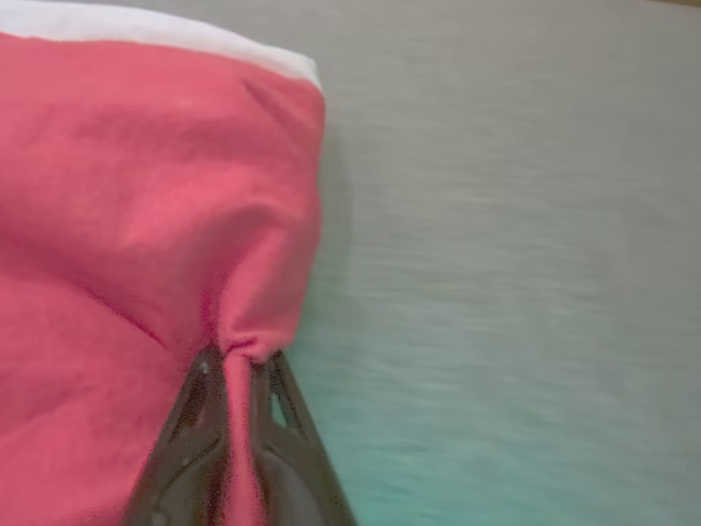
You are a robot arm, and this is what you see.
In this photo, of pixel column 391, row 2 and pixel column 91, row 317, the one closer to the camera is pixel column 91, row 317.
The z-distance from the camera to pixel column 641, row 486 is 12.0 centimeters.
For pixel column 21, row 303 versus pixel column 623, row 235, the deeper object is pixel column 623, row 235.
